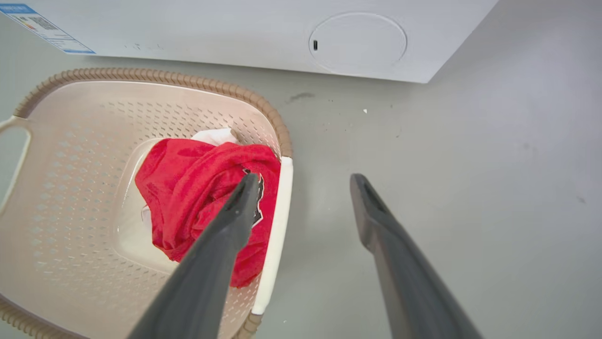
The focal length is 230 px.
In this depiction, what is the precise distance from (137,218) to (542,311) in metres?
0.58

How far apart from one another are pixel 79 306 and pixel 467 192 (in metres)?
0.47

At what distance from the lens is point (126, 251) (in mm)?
340

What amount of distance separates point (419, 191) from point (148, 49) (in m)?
0.47

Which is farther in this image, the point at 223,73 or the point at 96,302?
the point at 223,73

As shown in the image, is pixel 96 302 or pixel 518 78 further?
pixel 518 78

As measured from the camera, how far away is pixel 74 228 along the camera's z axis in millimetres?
307

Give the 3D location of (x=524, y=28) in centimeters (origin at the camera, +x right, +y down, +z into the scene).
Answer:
(36.6, -22.4, 35.8)

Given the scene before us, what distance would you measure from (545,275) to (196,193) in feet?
1.48

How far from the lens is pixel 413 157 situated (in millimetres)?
332

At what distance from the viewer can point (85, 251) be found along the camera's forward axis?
307mm

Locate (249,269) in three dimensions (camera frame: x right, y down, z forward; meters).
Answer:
(-0.061, 0.123, 0.280)

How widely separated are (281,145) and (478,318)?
1.075 feet

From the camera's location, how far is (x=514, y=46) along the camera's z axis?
13.91 inches

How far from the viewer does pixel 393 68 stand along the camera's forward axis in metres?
0.32

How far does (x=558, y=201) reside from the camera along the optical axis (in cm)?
30.4

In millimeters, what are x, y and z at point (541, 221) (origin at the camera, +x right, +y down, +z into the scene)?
(327, 74, 301)

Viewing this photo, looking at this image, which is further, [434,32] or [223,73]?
[223,73]

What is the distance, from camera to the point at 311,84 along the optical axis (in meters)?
0.37

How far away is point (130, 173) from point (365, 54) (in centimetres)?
39.5

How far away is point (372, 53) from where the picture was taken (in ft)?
0.97
